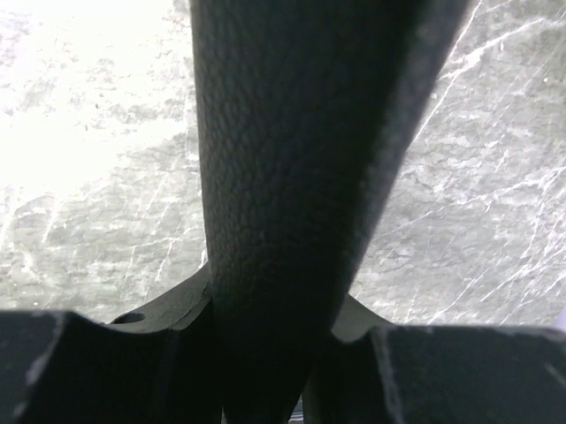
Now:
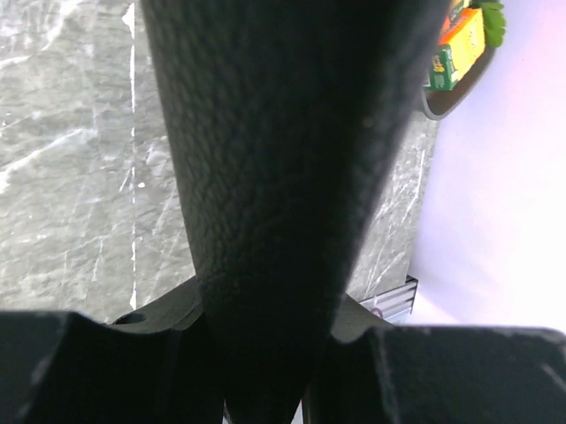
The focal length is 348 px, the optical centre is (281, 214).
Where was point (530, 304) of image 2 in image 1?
out of view
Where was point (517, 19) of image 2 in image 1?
out of view
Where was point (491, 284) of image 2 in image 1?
out of view
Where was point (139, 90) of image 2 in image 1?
hidden
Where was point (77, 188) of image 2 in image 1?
[155, 184]
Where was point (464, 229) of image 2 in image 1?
out of view
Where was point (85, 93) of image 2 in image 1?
[180, 83]
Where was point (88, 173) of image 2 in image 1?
[169, 170]
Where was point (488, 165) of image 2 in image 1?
out of view
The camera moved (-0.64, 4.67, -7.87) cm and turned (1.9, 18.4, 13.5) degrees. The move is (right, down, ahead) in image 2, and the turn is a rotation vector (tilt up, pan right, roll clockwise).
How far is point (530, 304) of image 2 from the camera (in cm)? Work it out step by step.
In image 1: out of view, so can't triangulate
Estimated depth: about 64.8 cm
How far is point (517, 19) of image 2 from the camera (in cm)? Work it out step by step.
In image 1: out of view, so can't triangulate
Estimated depth: about 62.4 cm
